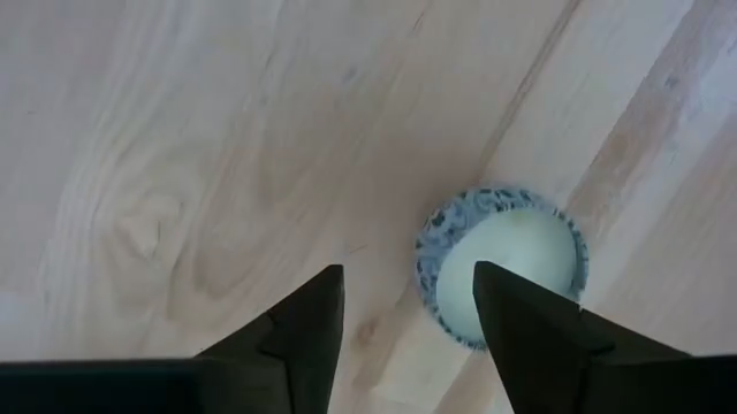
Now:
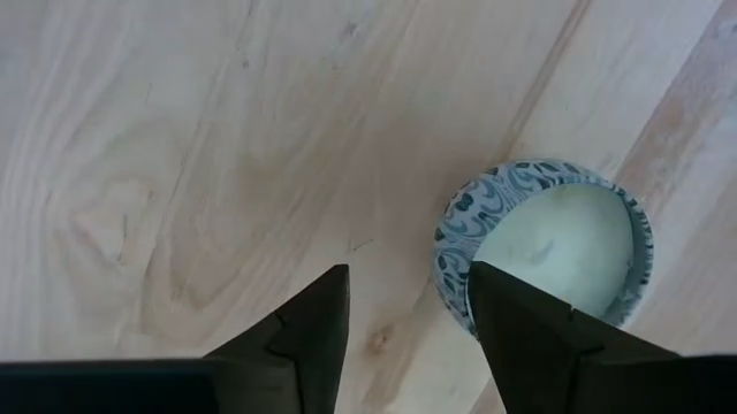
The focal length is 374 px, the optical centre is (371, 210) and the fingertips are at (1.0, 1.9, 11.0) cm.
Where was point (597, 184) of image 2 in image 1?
[541, 210]
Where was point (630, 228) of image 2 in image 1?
[574, 245]
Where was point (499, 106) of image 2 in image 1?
[472, 139]
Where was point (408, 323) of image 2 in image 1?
[391, 317]
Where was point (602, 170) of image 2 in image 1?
[557, 195]
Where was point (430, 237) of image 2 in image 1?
[412, 246]
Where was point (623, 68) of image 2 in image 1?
[576, 110]
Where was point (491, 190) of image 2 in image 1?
[459, 210]
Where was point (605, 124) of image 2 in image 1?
[560, 156]
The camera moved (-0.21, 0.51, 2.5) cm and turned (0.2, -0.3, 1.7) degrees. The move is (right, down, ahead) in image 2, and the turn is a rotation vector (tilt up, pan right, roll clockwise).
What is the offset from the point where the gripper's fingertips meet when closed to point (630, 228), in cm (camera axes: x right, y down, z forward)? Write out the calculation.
In image 1: (574, 245)
Lens distortion: small
Corrected for the turn = (574, 245) rotated by (-0.2, 0.3, -1.7) degrees = (578, 240)
Parallax in x = 578 - 630 = -52 px
Pixels from centre = 578 - 371 = 207 px
Depth = (focal length × move right - pixels from centre × move ahead) / parallax = (374 × (-0.21) - 207 × 2.5) / (-52) = (-78.54 - 517.5) / (-52) = -596.04 / (-52) = 11.5 cm
Right of the camera = (x - centre x) × depth / focal length = (630 - 371) × 11.5 / 374 = 8.0 cm
Down from the camera = (y - centre y) × depth / focal length = (228 - 210) × 11.5 / 374 = 0.6 cm
Offset = (right, down, depth) - fingertips = (8.0, 0.6, 11.5) - (1.0, 1.9, 11.0) = (7.0, -1.3, 0.5) cm
Between the fingers? no
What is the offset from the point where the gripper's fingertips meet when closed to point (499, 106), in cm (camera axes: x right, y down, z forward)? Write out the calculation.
In image 1: (472, 139)
Lens distortion: small
Corrected for the turn = (472, 139) rotated by (-0.2, 0.3, -1.7) degrees = (472, 137)
Parallax in y = 137 - 106 = 31 px
Pixels from centre = 137 - 210 = -73 px
Depth = (focal length × move down - pixels from centre × move ahead) / parallax = (374 × 0.51 - (-73) × 2.5) / 31 = (190.74 - (-182.5)) / 31 = 373.24 / 31 = 12.0 cm
Right of the camera = (x - centre x) × depth / focal length = (499 - 371) × 12.0 / 374 = 4.1 cm
Down from the camera = (y - centre y) × depth / focal length = (106 - 210) × 12.0 / 374 = -3.3 cm
Offset = (right, down, depth) - fingertips = (4.1, -3.3, 12.0) - (1.0, 1.9, 11.0) = (3.1, -5.2, 1.0) cm
Between the fingers? no
